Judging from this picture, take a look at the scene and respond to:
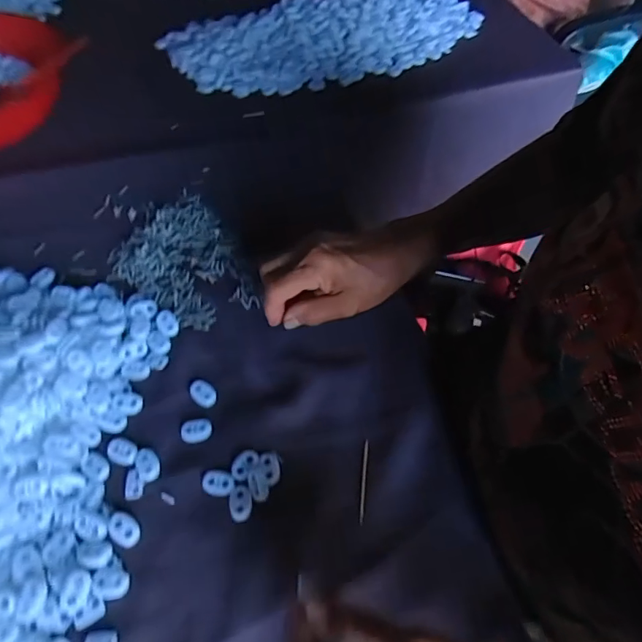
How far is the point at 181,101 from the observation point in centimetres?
63.0

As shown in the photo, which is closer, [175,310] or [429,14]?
[175,310]

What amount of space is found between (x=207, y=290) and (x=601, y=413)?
335 mm

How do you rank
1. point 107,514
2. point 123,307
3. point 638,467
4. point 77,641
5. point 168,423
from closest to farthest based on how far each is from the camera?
point 638,467 < point 77,641 < point 107,514 < point 168,423 < point 123,307

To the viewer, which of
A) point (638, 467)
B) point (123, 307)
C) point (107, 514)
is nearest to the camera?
point (638, 467)

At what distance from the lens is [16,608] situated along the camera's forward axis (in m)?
0.30

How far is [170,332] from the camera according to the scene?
1.351ft

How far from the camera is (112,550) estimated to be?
0.32m

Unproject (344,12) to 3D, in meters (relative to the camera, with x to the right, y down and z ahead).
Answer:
(0.033, -0.429, 0.673)

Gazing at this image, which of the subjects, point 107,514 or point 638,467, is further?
point 107,514

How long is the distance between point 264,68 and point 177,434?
0.51m

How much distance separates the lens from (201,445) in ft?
1.19

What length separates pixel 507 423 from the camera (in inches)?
11.57

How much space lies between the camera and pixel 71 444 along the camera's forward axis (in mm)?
353

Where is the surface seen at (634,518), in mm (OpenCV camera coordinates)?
(135, 86, 199)

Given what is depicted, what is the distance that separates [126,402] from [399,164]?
0.49 m

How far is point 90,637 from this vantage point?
299 millimetres

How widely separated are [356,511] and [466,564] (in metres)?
0.08

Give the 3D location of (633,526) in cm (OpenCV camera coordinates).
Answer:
(13.5, 8.9, 19.9)

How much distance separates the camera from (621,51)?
899 mm

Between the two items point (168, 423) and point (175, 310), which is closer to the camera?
point (168, 423)

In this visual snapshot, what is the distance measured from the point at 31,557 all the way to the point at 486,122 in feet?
2.27

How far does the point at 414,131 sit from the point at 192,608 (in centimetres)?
59.1
